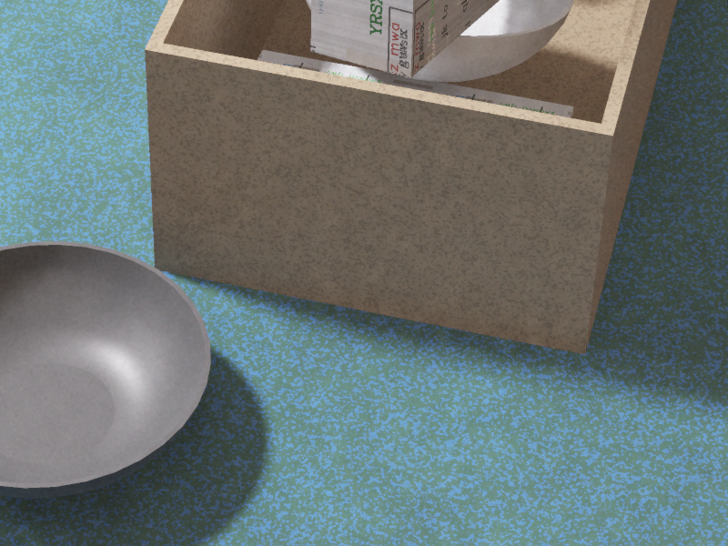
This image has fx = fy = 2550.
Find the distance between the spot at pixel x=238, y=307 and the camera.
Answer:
Maybe 1.49 m.
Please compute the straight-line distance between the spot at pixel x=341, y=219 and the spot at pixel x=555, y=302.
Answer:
Close to 0.13 m.
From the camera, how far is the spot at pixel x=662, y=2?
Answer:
Estimated at 1.56 m.
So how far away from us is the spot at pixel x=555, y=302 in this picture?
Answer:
Somewhere near 1.45 m.
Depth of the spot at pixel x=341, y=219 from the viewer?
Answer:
About 1.45 m from the camera.
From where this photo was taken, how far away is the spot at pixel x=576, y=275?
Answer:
Approximately 1.43 m.
